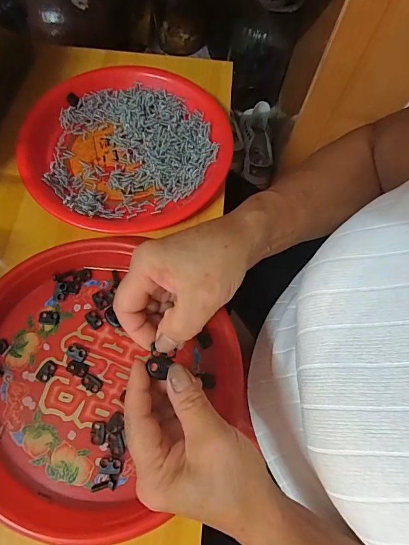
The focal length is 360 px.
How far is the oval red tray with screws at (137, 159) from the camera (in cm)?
40.7
